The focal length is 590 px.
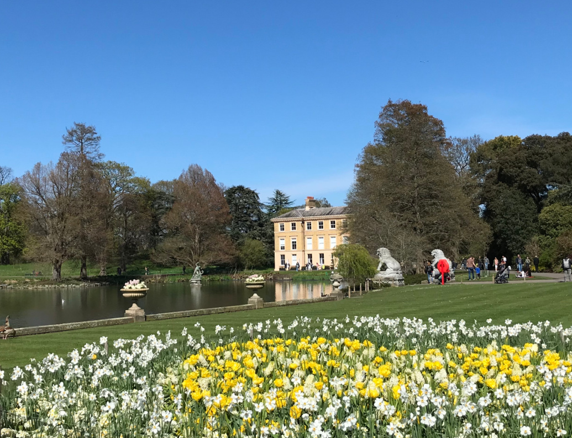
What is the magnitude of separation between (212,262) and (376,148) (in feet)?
90.7

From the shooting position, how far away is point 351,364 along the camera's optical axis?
6755 millimetres

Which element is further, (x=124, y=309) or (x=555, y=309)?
(x=124, y=309)

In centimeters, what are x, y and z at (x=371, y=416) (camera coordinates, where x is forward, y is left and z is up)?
(499, -74, -170)

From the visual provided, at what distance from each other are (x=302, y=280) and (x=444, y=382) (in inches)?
2125

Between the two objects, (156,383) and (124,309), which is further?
(124,309)

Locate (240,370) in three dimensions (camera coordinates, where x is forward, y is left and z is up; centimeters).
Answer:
(654, 50, -169)

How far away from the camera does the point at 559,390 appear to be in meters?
5.43

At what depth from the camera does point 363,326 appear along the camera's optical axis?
9.96 metres

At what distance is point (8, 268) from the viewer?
63.3m

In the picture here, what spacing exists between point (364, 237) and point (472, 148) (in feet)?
76.0

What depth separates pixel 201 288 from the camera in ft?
161

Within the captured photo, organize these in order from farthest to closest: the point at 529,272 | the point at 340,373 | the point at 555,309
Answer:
the point at 529,272 → the point at 555,309 → the point at 340,373

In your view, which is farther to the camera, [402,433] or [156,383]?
[156,383]

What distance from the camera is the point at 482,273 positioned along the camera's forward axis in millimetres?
42421

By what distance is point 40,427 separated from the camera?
565cm

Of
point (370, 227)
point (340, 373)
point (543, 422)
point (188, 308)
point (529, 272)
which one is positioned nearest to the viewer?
point (543, 422)

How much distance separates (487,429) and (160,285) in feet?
173

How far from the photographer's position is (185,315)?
1835cm

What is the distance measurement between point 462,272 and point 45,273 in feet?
132

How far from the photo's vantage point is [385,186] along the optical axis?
45583 millimetres

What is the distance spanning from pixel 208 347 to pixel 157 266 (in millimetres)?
63400

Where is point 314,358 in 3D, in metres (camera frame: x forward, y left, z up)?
(6.71, -0.33, -1.60)
